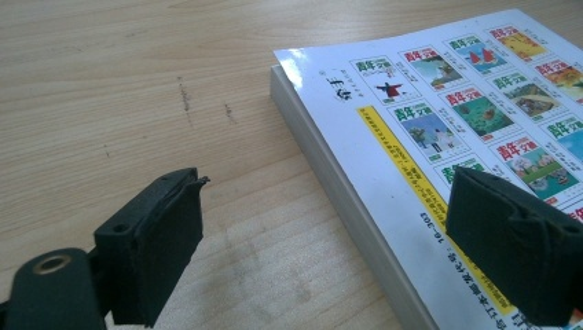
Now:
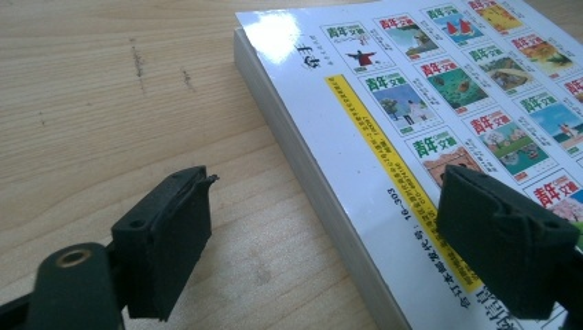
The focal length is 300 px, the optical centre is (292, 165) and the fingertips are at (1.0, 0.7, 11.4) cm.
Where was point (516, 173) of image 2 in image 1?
[546, 198]
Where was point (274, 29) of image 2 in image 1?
[307, 64]
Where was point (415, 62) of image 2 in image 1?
[440, 92]
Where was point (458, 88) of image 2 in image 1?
[483, 116]
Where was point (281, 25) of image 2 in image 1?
[314, 61]
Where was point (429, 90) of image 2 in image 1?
[455, 118]
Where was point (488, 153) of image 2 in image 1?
[517, 179]
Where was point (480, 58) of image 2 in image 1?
[504, 86]
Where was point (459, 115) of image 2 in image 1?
[485, 142]
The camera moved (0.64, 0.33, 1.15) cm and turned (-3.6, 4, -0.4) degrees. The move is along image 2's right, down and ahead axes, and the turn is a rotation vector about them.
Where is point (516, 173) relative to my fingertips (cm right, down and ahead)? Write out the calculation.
Match in image 1: (546, 198)
Lens distortion: small
With the camera's turn undone = (546, 198) rotated by (3.6, -4, 0.4) degrees = (511, 179)
Shift in y = 179 - 173 = 6 px, too small to triangulate
Depth by eye: about 12.0 cm
Right of the camera: about 9.1 cm
Down from the camera: about 0.4 cm
Offset = (right, down, depth) - fingertips = (9.1, 0.4, 12.0) - (1.0, 0.7, 11.4) = (8.1, -0.3, 0.6) cm
Between the fingers? no
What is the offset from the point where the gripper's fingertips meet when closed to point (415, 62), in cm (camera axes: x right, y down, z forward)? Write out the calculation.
Match in image 1: (440, 92)
Lens distortion: small
With the camera's turn undone = (440, 92) rotated by (3.6, -4, 0.4) degrees = (418, 75)
Shift in y = 75 - 62 = 13 px
Pixels from centre = 75 - 165 = -90 px
Depth = (focal length * move down - pixels from centre * move ahead) / shift = (300 * 0.33 - (-90) * 1.15) / 13 = (99 - (-103.5)) / 13 = 202.5 / 13 = 15.6 cm
Right of the camera: about 6.5 cm
Down from the camera: about -5.4 cm
Offset = (right, down, depth) - fingertips = (6.5, -5.4, 15.6) - (1.0, 0.7, 11.4) = (5.5, -6.1, 4.2) cm
Between the fingers? no
